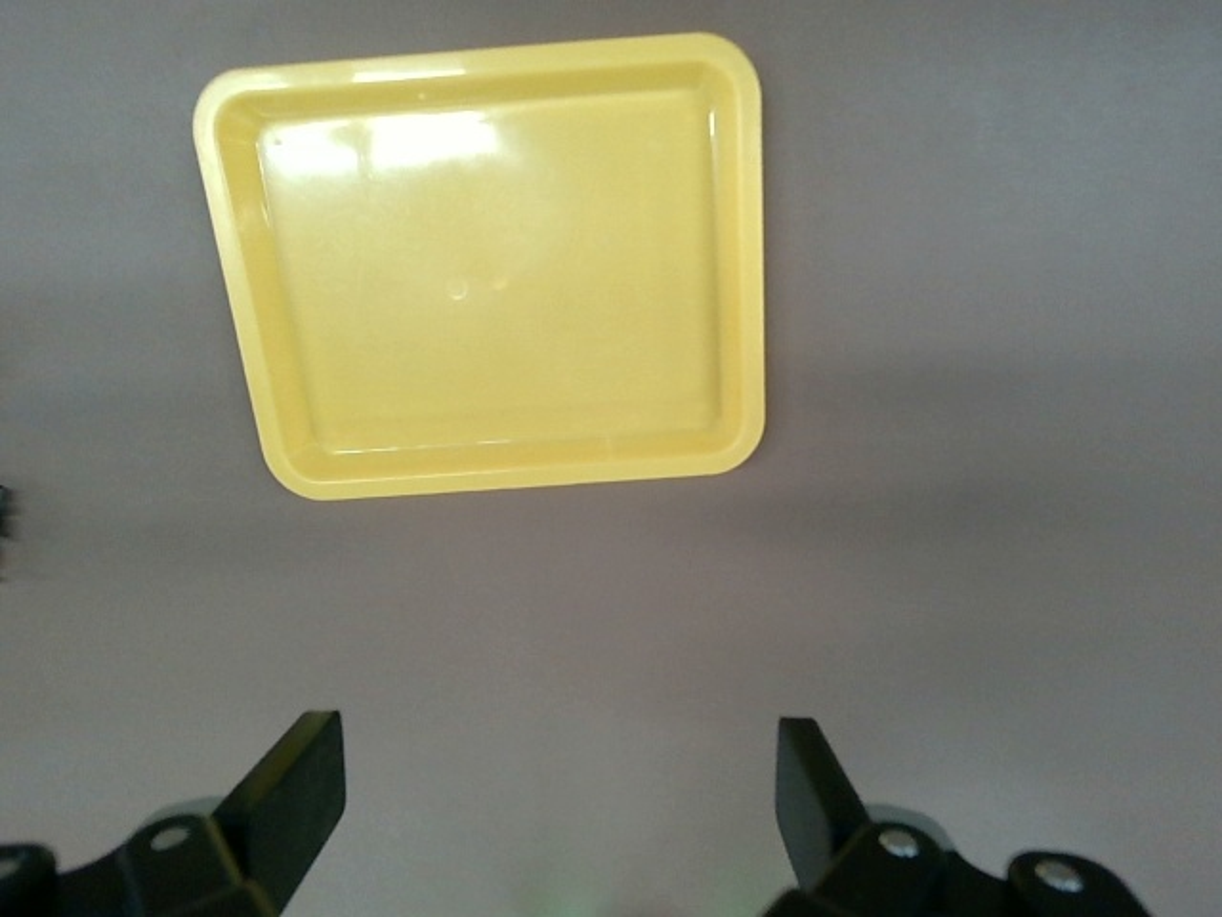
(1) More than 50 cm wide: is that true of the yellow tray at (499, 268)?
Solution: Nope
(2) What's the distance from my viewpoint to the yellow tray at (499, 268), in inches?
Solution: Roughly 19.0 in
